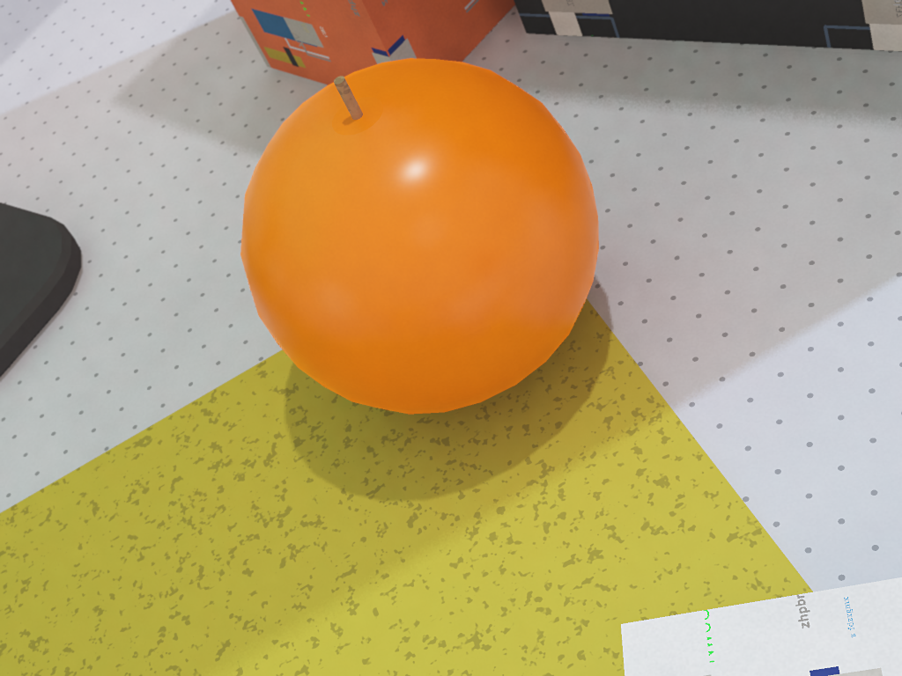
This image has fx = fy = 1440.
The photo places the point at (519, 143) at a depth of 12 inches.
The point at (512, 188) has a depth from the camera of 12 inches.
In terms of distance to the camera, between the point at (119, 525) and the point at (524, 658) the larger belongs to the point at (119, 525).
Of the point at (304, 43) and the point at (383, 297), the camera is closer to the point at (383, 297).
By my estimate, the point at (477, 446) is 13 inches from the camera.
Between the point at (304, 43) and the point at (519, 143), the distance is 6 inches.
